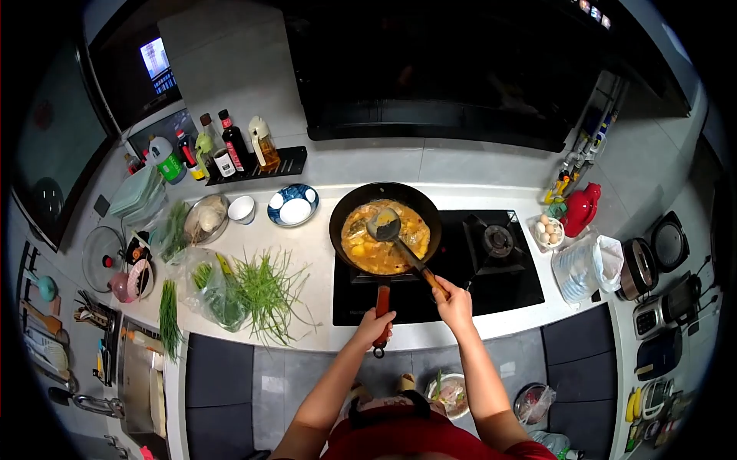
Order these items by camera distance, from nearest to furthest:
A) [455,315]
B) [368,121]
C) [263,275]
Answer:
[455,315] → [368,121] → [263,275]

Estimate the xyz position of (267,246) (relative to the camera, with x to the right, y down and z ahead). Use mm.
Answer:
(-388, 55, 848)

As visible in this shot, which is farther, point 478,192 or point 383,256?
point 478,192

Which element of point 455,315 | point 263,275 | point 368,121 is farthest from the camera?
point 263,275

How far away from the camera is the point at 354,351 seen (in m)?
0.415

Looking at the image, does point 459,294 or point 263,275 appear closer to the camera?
point 459,294

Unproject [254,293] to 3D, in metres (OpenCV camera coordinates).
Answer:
(-0.389, 0.211, 0.720)

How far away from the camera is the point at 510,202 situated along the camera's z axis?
93.8 cm

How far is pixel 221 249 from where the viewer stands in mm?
832

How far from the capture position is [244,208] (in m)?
0.855

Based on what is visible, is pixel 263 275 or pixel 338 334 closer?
pixel 338 334

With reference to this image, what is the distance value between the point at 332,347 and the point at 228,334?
368 mm

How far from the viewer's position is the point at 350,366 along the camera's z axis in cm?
40.3

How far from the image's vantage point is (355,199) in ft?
2.510

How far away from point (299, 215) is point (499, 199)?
2.818 ft

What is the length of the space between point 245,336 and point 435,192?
881 millimetres

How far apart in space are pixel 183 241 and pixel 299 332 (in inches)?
24.95

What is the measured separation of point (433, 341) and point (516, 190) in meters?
0.766

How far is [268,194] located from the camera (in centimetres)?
87.9

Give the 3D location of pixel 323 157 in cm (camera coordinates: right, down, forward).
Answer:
(-16.5, -26.9, 82.2)

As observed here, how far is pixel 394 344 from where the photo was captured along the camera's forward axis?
641 millimetres

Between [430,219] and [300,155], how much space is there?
48.6 centimetres

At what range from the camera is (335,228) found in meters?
0.700
